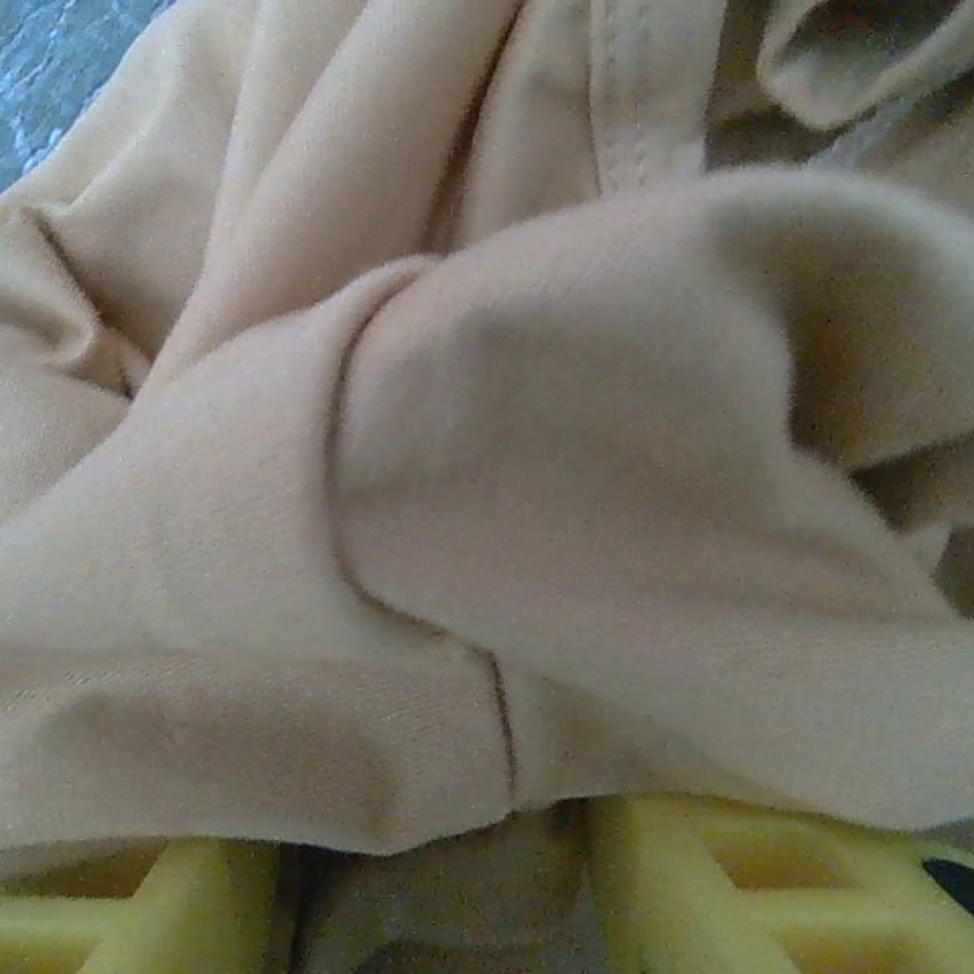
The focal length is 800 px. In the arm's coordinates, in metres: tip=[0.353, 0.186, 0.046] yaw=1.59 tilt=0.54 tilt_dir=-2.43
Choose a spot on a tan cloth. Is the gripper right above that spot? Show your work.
Tan cloth: pixel (264, 485)
Going straight down, the gripper lands at: (431, 778)
Error right in the image ~ 0.000 m
Error up in the image ~ 0.036 m
Image right, in the arm's axes = (cos(yaw), sin(yaw)) = (cos(1.59), sin(1.59)) = (-0.019, 1.000)
Image up, in the arm's axes = (-sin(yaw), cos(yaw)) = (-1.000, -0.019)
Move = error right * image right + error up * image up = 0.000 * (-0.019, 1.000) + 0.036 * (-1.000, -0.019) = (-0.036, -0.001) m
Goal = tip + move = (0.353, 0.186) + (-0.036, -0.001) = (0.317, 0.185) m
Distance to move = sqrt((-0.036)**2 + (-0.001)**2) = 0.036 m
Lined up (within 0.02 m)? 0.036 >= 0.02, so no
